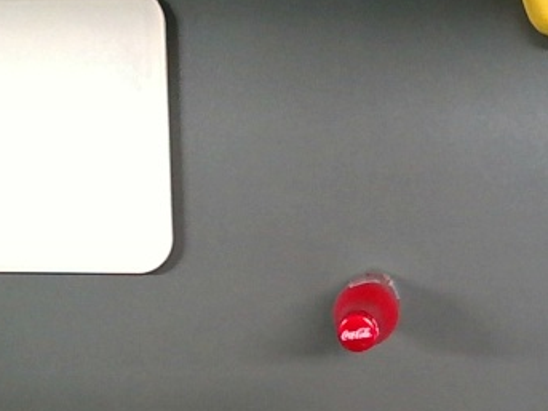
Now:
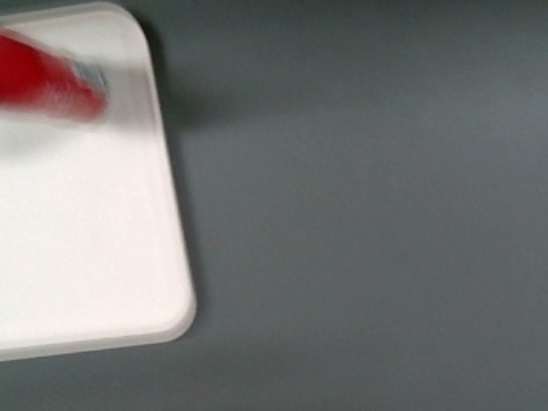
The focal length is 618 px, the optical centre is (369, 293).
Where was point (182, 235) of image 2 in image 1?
[173, 190]
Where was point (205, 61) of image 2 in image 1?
[211, 44]
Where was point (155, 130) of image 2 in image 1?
[161, 98]
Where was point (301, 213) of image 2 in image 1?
[277, 183]
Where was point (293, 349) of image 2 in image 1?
[256, 300]
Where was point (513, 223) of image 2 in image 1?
[457, 213]
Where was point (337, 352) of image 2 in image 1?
[294, 308]
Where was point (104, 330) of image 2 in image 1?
[94, 265]
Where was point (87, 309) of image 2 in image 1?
[81, 245]
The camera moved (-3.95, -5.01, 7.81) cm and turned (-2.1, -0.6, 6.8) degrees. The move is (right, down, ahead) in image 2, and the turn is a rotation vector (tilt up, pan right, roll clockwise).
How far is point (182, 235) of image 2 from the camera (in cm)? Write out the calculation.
Same point in image 1: (173, 190)
Lens distortion: small
Without the rotation = (173, 190) rotated by (2.1, 0.6, -6.8) degrees = (167, 191)
Parallax in y = 191 - 235 = -44 px
Pixels from centre = 191 - 293 = -102 px
Depth = (focal length × move down - pixels from centre × move ahead) / parallax = (618 × (-5.01) - (-102) × 7.81) / (-44) = (-3096.18 - (-796.62)) / (-44) = -2299.56 / (-44) = 52.3 cm
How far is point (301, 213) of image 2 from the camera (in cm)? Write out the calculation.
Same point in image 1: (277, 183)
Lens distortion: small
Without the rotation = (277, 183) rotated by (2.1, 0.6, -6.8) degrees = (269, 171)
Parallax in y = 171 - 213 = -42 px
Pixels from centre = 171 - 293 = -122 px
Depth = (focal length × move down - pixels from centre × move ahead) / parallax = (618 × (-5.01) - (-122) × 7.81) / (-42) = (-3096.18 - (-952.82)) / (-42) = -2143.36 / (-42) = 51.0 cm
